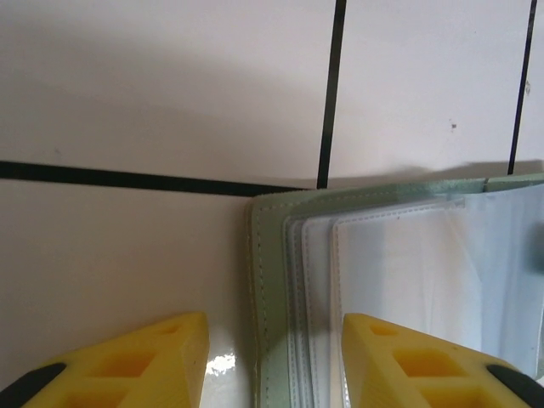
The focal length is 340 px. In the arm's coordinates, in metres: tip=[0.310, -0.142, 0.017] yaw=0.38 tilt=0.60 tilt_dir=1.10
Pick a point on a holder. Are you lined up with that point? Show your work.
Holder: pixel (265, 256)
Spot straight below the gripper: (273, 326)
Offset right in the image: about -0.002 m
Offset up in the image: about 0.020 m
Image right, in the arm's axes = (cos(yaw), sin(yaw)) = (cos(0.38), sin(0.38)) = (0.929, 0.371)
Image up, in the arm's axes = (-sin(yaw), cos(yaw)) = (-0.371, 0.929)
Move = offset right * image right + offset up * image up = -0.002 * (0.929, 0.371) + 0.020 * (-0.371, 0.929) = (-0.009, 0.018) m
Goal = tip + move = (0.310, -0.142) + (-0.009, 0.018) = (0.301, -0.124) m
Length of the move = sqrt((-0.009)^2 + 0.018^2) = 0.02012 m
Lined up (within 0.02 m)? 0.02012 >= 0.02, so no
